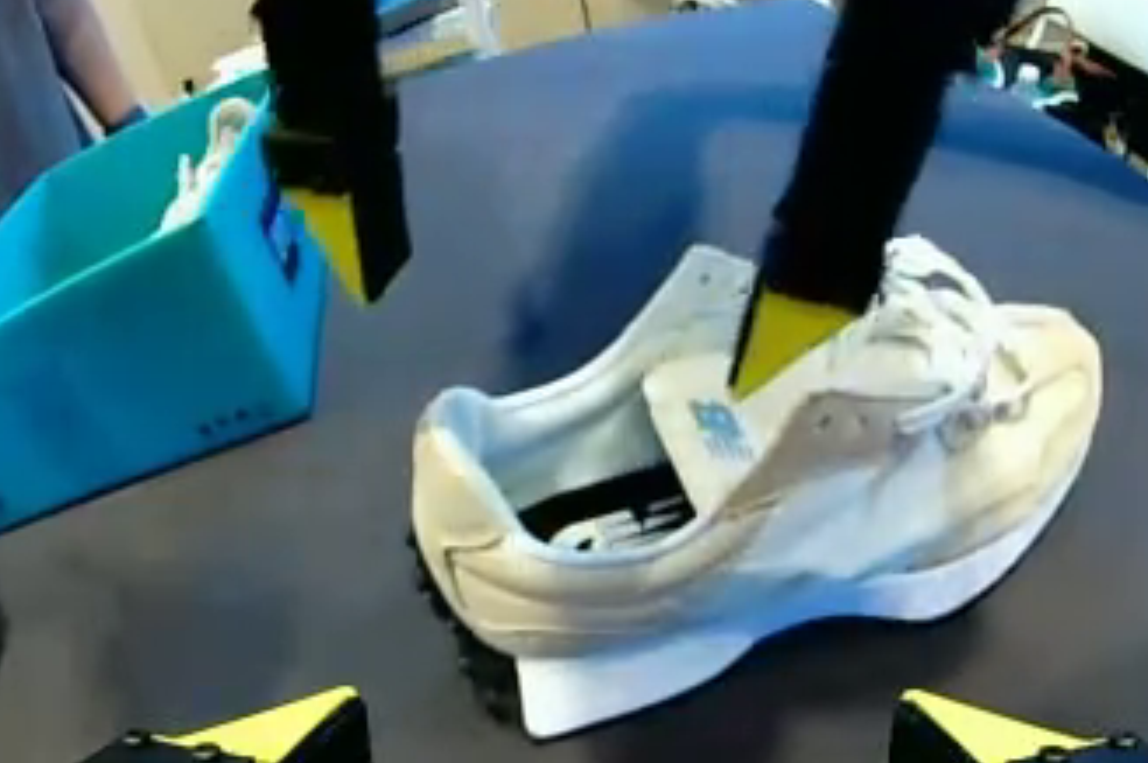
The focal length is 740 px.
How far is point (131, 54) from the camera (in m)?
1.909
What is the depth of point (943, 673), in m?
0.246
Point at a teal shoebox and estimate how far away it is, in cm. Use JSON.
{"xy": [99, 351], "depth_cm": 33.0}
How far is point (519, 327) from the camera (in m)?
0.434
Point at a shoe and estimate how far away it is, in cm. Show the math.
Location: (628, 519)
Edges: (695, 249), (810, 619)
Size in pixels = sqrt((810 - 695)**2 + (619 - 249)**2) = 387 px
Physical size ~ 13.2 cm
Depth = focal length * physical size / size in pixels = 740 * 13.2 / 387 = 25.2 cm
